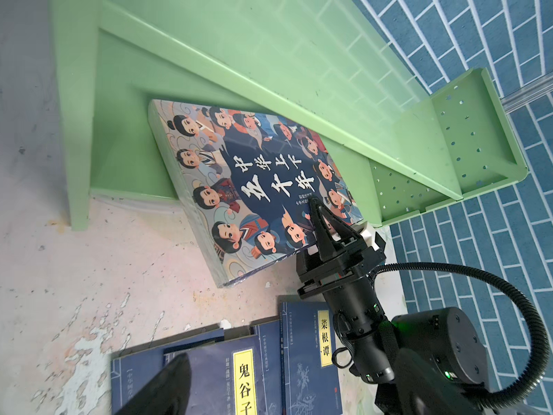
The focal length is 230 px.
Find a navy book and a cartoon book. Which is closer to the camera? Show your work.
Navy book: at (312, 391), depth: about 40.3 cm
Cartoon book: at (247, 163), depth: about 24.6 cm
Compare the depths: 24.6 < 40.3
Closer to the camera: cartoon book
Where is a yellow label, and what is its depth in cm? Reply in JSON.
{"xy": [323, 314], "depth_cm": 46.5}
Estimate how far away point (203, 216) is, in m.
0.194
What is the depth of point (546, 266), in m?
0.578
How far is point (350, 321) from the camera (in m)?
0.247
